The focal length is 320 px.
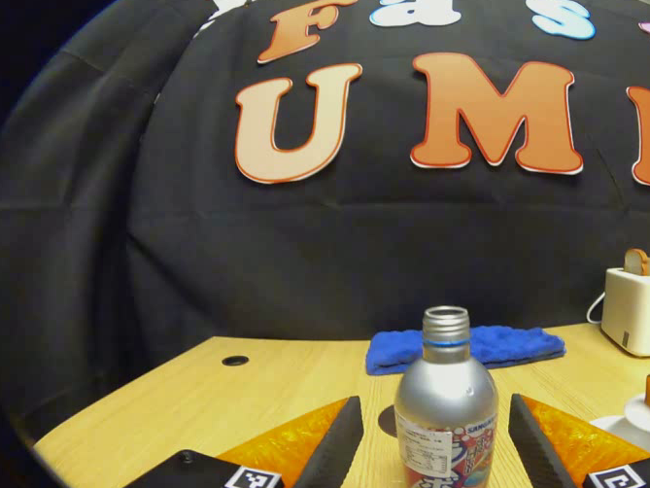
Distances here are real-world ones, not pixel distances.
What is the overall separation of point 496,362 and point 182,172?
82.4 centimetres

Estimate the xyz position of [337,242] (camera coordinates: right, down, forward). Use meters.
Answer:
(0.024, -0.003, 0.603)

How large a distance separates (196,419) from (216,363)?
209mm

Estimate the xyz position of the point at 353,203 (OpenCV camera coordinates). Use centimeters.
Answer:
(5.1, -8.7, 58.9)

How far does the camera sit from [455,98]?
0.52 meters

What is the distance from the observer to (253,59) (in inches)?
28.61

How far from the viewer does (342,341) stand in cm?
62.9

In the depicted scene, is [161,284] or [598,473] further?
[161,284]

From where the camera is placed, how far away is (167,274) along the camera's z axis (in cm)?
71.2

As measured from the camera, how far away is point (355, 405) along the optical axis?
13.2cm

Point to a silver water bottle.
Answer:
(446,411)

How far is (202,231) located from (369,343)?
0.47 m

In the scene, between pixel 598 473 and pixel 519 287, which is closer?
pixel 598 473

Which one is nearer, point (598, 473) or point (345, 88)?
point (598, 473)

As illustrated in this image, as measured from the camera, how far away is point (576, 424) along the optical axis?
0.07 meters

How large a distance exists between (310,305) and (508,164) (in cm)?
50.8

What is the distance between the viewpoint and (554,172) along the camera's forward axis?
473 mm

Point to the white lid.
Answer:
(636, 417)

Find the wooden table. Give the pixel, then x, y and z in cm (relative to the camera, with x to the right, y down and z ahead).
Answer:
(216, 401), at (-17.8, 24.1, 37.8)

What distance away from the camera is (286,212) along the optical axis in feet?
2.06
